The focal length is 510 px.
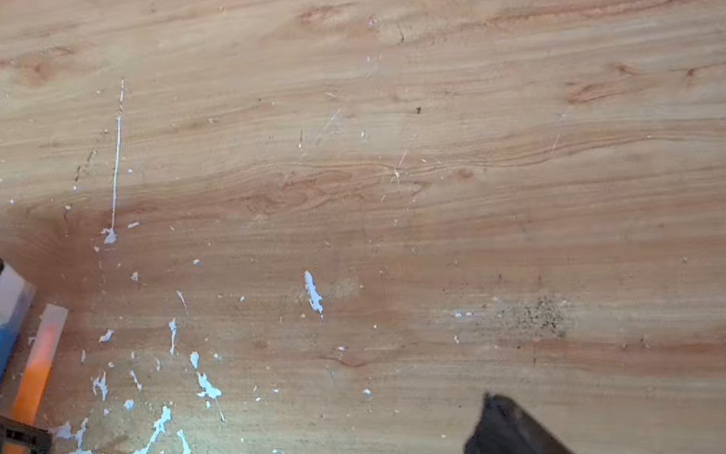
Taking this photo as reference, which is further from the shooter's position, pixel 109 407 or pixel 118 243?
pixel 118 243

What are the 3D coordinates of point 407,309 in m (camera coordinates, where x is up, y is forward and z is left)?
(-0.047, 0.358, -0.023)

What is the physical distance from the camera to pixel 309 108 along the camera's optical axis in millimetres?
434

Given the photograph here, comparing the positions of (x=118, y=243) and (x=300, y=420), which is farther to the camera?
(x=118, y=243)

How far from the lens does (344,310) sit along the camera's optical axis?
360 mm

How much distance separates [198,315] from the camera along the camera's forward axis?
36.3cm

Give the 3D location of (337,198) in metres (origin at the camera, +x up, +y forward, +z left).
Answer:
(0.021, 0.395, 0.022)

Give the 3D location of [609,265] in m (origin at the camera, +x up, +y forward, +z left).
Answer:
(-0.017, 0.364, -0.141)

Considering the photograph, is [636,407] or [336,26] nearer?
[636,407]

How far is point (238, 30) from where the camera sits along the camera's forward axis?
482 millimetres

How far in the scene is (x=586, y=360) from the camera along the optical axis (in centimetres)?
34.2

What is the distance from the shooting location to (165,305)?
36.7 centimetres

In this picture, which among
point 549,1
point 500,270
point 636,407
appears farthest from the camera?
point 549,1

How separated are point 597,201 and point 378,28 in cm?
21.6

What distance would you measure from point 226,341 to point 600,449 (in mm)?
213

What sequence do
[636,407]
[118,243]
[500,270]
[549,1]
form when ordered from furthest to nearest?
1. [549,1]
2. [118,243]
3. [500,270]
4. [636,407]

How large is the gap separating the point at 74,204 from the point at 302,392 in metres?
0.247

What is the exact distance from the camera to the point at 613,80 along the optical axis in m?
0.422

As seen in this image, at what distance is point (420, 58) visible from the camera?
1.462 ft

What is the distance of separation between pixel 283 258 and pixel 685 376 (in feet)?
0.750

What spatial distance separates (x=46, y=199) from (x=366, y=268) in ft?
0.947

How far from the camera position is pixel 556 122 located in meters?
0.410

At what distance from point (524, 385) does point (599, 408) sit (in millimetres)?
35
